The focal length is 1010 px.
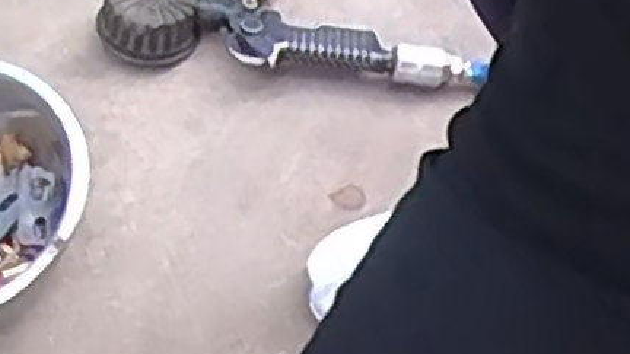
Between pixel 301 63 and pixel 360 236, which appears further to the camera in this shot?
pixel 301 63

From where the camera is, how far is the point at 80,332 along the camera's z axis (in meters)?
0.582

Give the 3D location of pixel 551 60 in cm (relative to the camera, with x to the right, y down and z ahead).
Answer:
(6.5, -3.2, 28.6)

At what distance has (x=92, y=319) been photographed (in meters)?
0.587

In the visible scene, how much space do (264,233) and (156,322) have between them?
0.088 meters

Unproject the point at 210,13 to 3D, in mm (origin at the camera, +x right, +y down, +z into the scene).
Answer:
(-72, -114, 693)

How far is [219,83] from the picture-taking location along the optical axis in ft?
2.273

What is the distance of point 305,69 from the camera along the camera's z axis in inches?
27.36

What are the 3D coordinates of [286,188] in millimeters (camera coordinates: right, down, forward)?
(-18, 7, 651)

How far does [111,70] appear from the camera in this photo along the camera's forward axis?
27.40 inches

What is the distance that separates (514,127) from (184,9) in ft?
1.358

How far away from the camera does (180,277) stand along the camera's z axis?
606mm

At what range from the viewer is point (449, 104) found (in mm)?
702

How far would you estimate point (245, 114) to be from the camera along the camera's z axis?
684 millimetres

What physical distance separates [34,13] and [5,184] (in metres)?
0.182

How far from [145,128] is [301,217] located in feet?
0.401

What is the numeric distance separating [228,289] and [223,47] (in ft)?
0.608

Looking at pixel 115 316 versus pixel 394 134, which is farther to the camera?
pixel 394 134

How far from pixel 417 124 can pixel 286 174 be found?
0.098 meters

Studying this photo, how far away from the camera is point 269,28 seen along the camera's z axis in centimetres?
69.4

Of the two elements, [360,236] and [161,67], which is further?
[161,67]
